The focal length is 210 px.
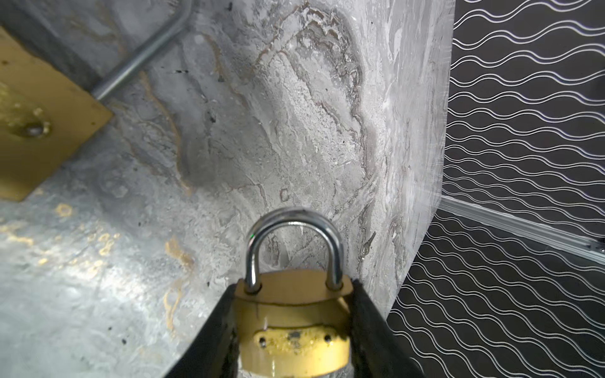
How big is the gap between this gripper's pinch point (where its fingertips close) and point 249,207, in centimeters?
8.9

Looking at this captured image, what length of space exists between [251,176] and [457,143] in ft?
2.237

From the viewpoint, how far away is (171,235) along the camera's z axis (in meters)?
0.133

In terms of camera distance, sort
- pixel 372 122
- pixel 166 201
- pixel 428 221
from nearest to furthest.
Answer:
pixel 166 201, pixel 372 122, pixel 428 221

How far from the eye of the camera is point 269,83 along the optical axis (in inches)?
6.07

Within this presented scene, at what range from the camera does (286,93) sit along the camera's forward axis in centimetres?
16.8

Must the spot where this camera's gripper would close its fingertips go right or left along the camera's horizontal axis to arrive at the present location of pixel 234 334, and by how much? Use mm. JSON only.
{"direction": "left", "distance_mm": 22}

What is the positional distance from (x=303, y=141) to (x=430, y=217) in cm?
71.2

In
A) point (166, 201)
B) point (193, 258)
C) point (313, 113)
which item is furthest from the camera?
point (313, 113)

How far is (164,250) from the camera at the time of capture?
132 mm

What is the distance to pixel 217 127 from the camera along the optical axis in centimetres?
13.6

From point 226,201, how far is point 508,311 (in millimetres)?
818

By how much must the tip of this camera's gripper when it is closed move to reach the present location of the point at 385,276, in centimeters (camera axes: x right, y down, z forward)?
(21.3, 17.3, 41.3)

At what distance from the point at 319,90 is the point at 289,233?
5.18 inches

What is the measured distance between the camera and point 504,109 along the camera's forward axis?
48.9 centimetres

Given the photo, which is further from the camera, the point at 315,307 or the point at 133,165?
the point at 133,165

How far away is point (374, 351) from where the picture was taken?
6.9cm

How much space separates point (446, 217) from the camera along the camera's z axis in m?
0.790

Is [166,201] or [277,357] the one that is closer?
[277,357]

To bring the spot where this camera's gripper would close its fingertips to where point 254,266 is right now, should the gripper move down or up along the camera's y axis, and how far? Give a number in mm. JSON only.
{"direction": "up", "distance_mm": 19}

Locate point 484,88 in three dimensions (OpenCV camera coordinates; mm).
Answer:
(427, -187, 482)

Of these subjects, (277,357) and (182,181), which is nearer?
(277,357)

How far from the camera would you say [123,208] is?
112mm

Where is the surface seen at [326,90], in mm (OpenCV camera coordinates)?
(28, -76, 199)

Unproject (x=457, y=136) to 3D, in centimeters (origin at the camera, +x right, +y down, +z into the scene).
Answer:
(45.5, -10.7, 59.8)

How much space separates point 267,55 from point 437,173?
0.636m

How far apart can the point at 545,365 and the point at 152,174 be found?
0.864 metres
